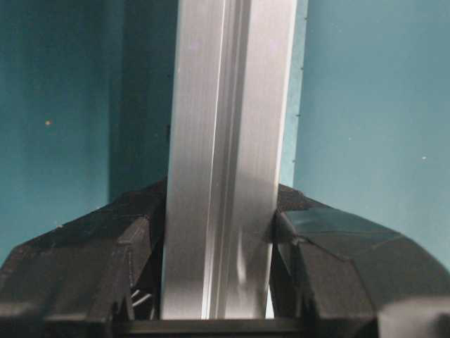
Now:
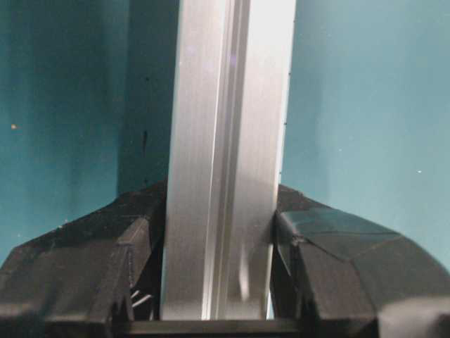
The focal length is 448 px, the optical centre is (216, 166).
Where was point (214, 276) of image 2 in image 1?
moved
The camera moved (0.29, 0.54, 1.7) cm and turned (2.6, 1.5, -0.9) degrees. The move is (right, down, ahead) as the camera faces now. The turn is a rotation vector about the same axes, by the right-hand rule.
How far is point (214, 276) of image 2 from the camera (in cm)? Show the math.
In image 1: it moved, so can't triangulate
Estimated depth ≈ 12.0 cm
